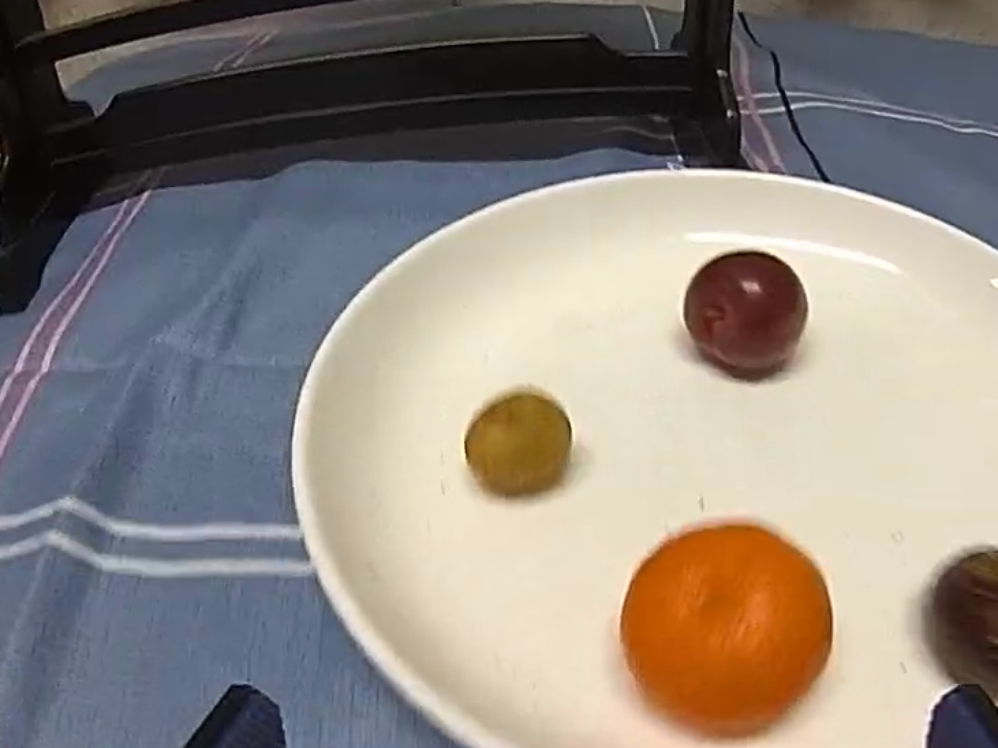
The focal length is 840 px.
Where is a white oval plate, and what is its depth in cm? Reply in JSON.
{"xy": [945, 411], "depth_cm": 26.3}
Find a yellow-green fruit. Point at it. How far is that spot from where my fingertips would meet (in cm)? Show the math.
Where the fingertips would meet: at (601, 687), depth: about 13.1 cm
Yellow-green fruit: at (520, 436), depth: about 22.5 cm
Ahead = object depth - fingertip depth = 22.5 - 13.1 = 9.4 cm
Right of the fingertips: about -2.2 cm
Down from the fingertips: about -4.3 cm
Distance = sqrt(ahead^2 + right^2 + down^2) = sqrt(9.4^2 + (-2.2)^2 + (-4.3)^2) = 10.6 cm
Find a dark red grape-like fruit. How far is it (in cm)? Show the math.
Location: (740, 299)
Edge pixels: (718, 364), (772, 255)
Span in pixels = sqrt((772 - 718)^2 + (364 - 255)^2) = 122 px
Physical span: about 3.9 cm
Distance = focal length * physical span / span in pixels = 840 * 3.9 / 122 = 26.9 cm
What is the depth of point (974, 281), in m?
0.283
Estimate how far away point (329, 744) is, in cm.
18.6
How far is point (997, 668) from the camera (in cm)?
17.5
